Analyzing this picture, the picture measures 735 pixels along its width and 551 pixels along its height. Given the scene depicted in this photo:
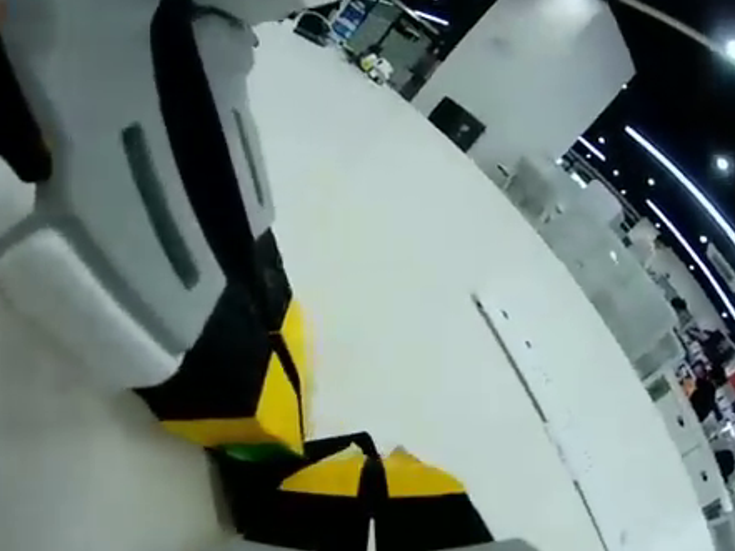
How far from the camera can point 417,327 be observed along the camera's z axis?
0.678ft

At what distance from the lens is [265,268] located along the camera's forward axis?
0.295ft

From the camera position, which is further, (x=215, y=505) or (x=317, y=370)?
(x=317, y=370)

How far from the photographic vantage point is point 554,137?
8.420 ft

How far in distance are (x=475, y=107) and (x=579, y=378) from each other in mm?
2793

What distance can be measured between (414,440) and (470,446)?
0.04 m

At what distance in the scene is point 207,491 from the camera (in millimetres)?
82

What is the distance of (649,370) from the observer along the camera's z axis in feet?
4.66

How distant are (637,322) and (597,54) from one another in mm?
2742

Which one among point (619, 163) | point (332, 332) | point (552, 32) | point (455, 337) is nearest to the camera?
point (332, 332)

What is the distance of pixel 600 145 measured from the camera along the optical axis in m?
4.26

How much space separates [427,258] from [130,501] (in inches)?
10.21

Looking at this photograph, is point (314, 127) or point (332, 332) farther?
point (314, 127)

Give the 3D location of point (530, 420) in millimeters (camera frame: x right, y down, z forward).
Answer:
(114, 101, 211)

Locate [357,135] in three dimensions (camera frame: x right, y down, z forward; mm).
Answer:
(-13, -182, 430)

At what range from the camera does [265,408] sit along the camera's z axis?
0.07m

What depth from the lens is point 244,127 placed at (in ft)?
0.27

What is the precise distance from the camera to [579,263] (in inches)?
31.73

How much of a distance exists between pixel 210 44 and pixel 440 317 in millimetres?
208

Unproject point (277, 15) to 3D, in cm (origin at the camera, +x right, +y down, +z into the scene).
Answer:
(-2.3, -6.7, 6.9)

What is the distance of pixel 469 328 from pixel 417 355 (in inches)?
2.90

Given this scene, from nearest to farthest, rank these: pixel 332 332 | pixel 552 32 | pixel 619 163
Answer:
pixel 332 332 < pixel 552 32 < pixel 619 163

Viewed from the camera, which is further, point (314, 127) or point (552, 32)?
point (552, 32)
